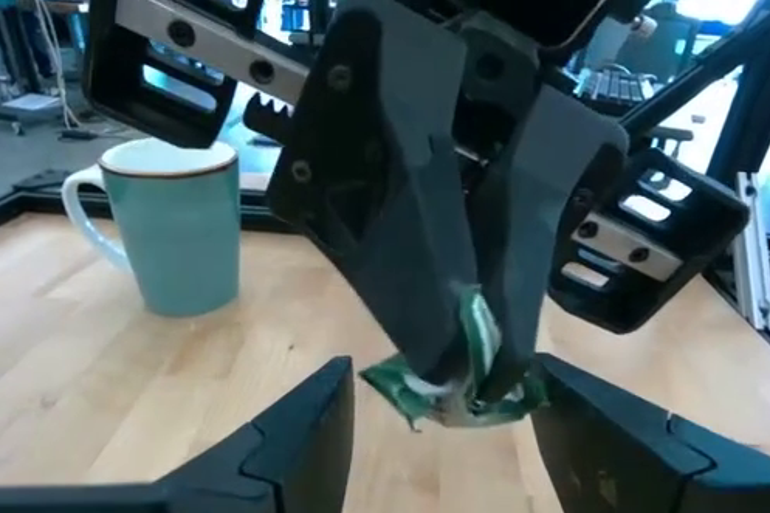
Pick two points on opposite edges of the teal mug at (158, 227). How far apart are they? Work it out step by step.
Actual size ≈ 12.9 cm
Edge pixels: (76, 227), (239, 227)
Size in the image = 239 − 76 = 163 px
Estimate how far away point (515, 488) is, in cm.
27.2
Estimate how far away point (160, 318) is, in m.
0.389
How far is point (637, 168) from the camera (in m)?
0.149
